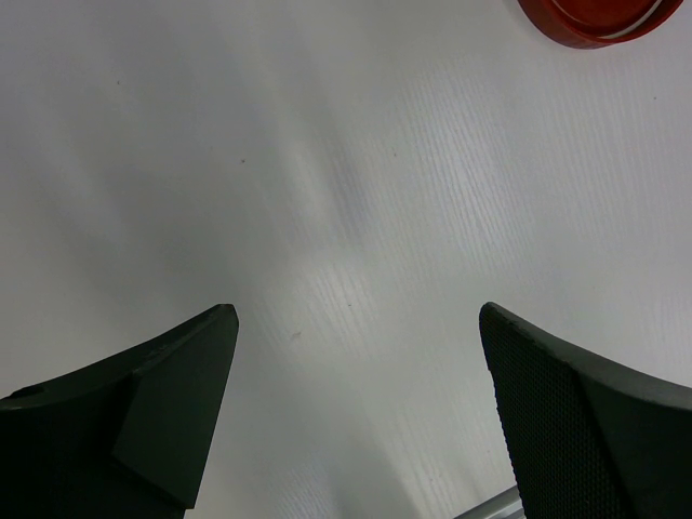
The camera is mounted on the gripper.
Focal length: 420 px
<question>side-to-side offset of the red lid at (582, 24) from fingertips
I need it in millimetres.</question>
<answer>right: 132 millimetres</answer>
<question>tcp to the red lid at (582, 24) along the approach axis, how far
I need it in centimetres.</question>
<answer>roughly 18.2 centimetres</answer>
